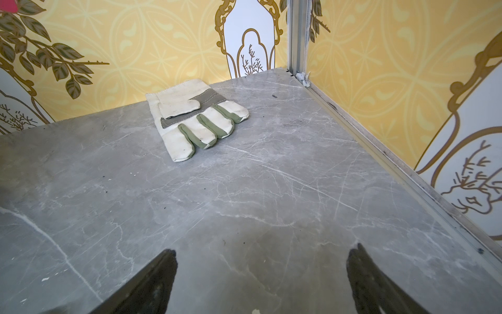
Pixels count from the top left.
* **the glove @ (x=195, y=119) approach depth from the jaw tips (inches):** 9.8
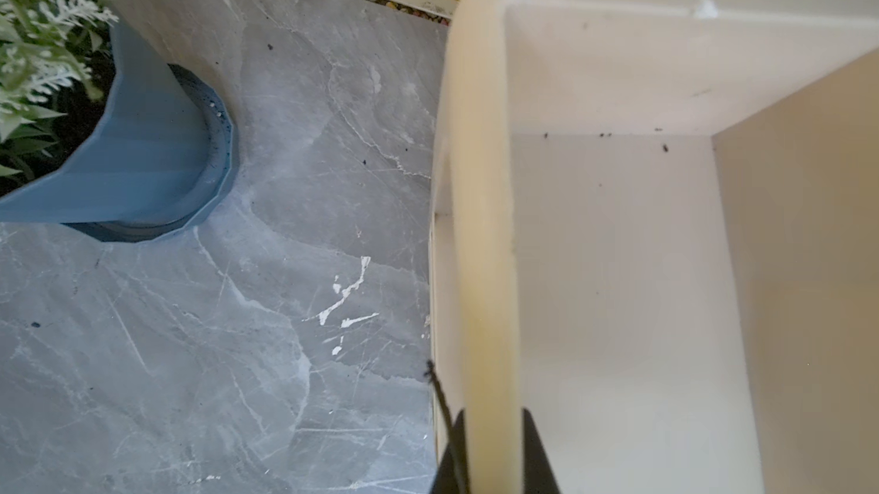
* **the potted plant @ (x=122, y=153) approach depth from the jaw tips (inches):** 5.6
